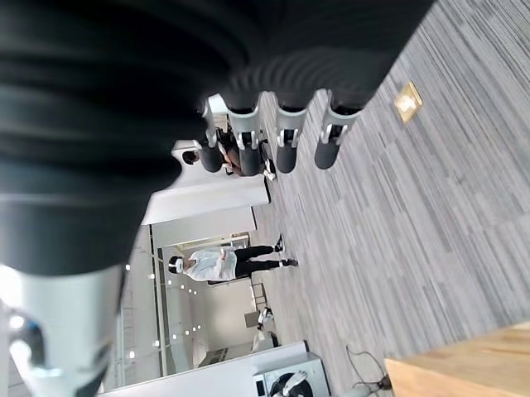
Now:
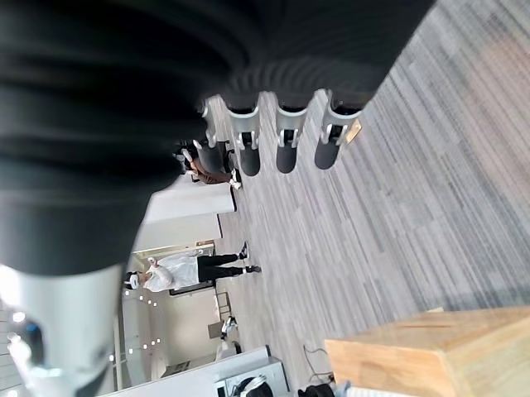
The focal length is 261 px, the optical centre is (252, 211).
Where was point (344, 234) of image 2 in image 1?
[397, 229]
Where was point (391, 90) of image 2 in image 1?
[462, 51]
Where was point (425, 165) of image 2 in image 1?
[513, 146]
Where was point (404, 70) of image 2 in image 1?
[480, 24]
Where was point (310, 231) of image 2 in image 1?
[355, 225]
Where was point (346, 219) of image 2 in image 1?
[401, 212]
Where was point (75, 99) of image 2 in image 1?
on the gripper
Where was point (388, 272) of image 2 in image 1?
[457, 275]
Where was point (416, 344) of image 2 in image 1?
[518, 383]
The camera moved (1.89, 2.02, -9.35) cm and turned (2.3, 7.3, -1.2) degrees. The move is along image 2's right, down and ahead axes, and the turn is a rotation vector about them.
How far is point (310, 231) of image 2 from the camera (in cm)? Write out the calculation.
Same point in image 1: (355, 225)
Lens distortion: small
Without the rotation = (355, 225) rotated by (-2.3, -7.3, 1.2) degrees = (318, 237)
Shift in x = 318 - 310 = 8 px, too small to triangulate
Estimated depth ≈ 146.9 cm
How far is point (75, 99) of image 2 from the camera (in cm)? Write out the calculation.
Same point in image 1: it moves with the camera, so can't triangulate
Estimated depth ≈ 5.5 cm
